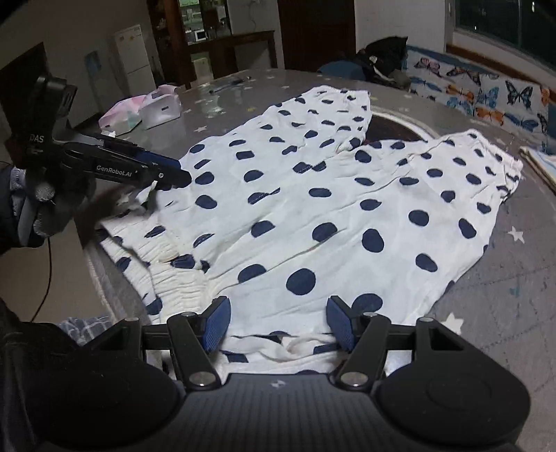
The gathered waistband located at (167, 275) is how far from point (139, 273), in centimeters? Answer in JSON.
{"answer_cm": 3.2}
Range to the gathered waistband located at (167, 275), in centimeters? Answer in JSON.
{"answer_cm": 18.5}
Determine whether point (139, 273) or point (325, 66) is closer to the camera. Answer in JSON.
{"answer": "point (139, 273)"}
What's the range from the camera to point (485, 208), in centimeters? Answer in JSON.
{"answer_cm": 20.5}
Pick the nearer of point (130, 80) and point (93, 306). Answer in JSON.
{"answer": "point (93, 306)"}
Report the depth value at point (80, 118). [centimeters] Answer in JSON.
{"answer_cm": 315.8}
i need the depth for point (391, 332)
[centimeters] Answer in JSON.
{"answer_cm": 8.6}
